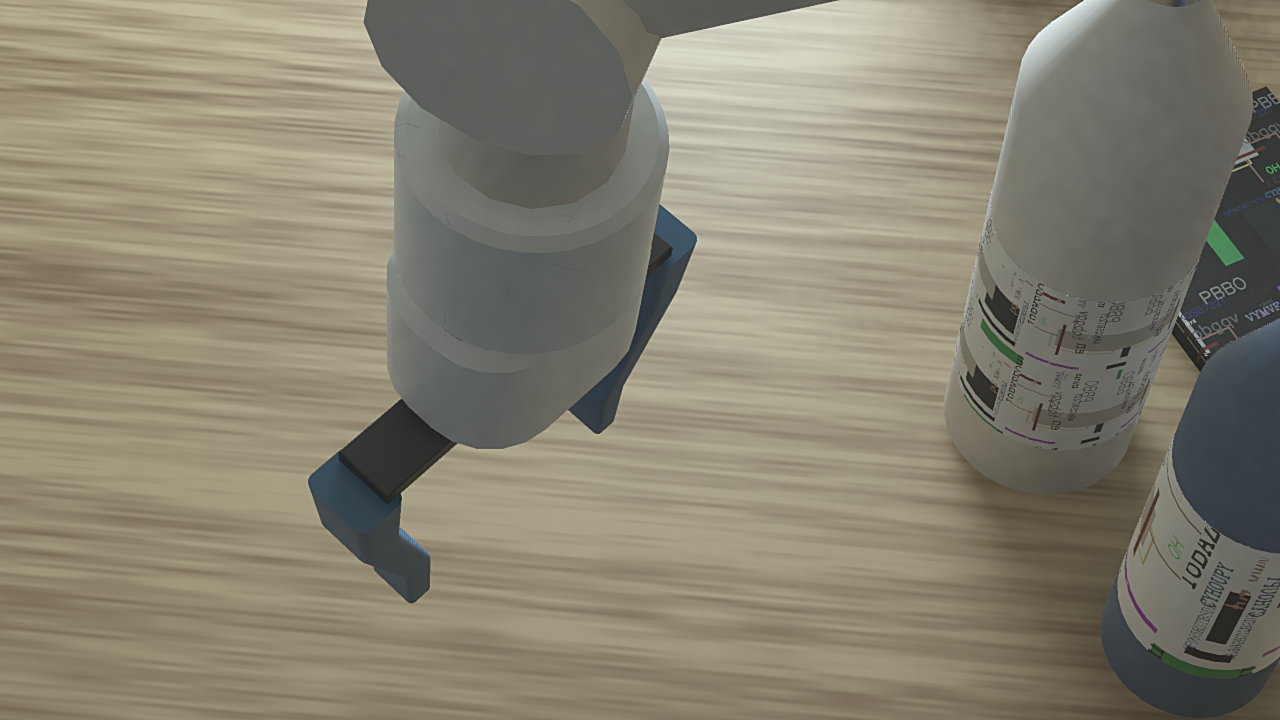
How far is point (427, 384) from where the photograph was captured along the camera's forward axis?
0.611m

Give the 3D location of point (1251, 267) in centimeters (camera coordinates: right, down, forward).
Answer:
(29.4, -4.4, 104.1)

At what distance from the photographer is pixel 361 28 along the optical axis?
44.87 inches

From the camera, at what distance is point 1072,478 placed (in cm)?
97.8

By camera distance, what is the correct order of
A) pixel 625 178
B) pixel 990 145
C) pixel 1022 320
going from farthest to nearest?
1. pixel 990 145
2. pixel 1022 320
3. pixel 625 178

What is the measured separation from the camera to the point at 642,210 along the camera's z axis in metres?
0.549

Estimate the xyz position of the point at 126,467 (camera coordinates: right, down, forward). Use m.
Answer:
(-0.236, 0.049, 0.994)

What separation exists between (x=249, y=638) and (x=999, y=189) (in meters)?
0.377

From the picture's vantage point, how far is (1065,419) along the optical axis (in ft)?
3.061

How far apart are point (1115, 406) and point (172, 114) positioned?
0.499 metres

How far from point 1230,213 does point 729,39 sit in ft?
0.891

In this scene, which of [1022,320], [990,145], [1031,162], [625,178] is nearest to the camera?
[625,178]

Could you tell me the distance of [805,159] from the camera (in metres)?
1.093

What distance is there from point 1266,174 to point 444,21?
69.6 centimetres

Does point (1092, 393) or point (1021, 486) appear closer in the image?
point (1092, 393)

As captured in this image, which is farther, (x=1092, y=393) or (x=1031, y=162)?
(x=1092, y=393)

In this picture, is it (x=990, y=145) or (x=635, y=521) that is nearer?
(x=635, y=521)

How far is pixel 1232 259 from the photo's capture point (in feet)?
3.422

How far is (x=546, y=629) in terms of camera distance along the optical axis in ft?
3.118

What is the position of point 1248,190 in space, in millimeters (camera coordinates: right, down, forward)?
(300, -83, 1066)

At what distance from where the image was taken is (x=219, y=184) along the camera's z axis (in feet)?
3.554

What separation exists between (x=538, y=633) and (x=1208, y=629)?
285mm

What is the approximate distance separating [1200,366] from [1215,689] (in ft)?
0.592
